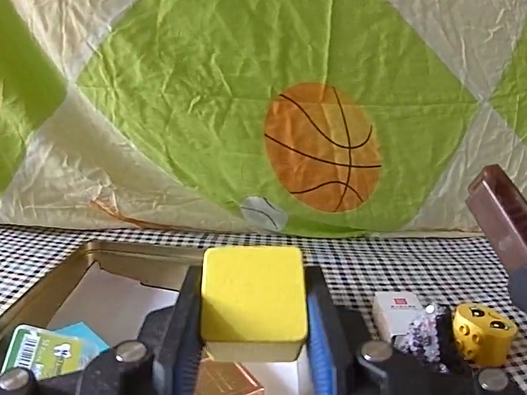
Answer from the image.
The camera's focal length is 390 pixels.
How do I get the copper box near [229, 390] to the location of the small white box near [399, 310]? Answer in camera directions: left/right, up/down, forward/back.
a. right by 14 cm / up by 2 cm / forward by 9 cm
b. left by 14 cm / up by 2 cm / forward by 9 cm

a.

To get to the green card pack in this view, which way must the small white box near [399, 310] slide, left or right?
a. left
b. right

a.

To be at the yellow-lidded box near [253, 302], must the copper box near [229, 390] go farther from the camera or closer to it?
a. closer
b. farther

a.

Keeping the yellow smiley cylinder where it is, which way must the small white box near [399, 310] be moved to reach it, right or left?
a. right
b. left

a.

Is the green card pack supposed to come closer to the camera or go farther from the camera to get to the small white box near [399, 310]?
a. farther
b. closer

a.

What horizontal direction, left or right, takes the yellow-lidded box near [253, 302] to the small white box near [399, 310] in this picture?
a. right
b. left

a.

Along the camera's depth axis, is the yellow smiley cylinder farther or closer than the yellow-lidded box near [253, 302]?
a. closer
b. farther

b.

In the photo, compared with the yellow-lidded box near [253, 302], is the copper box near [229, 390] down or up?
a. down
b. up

a.

